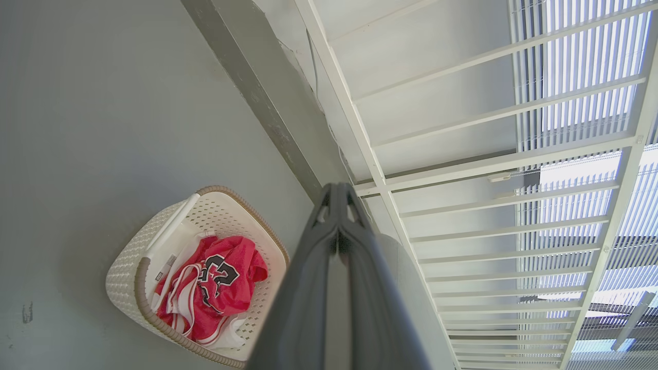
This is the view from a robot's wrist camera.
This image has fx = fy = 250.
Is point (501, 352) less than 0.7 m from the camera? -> No
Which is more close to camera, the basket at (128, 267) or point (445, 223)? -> The basket at (128, 267)
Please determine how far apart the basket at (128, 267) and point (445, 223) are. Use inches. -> Approx. 45.7 in
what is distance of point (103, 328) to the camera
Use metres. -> Approx. 0.339 m
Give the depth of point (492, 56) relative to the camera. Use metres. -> Approx. 0.666 m
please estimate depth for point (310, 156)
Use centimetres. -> Approx. 88.0 cm
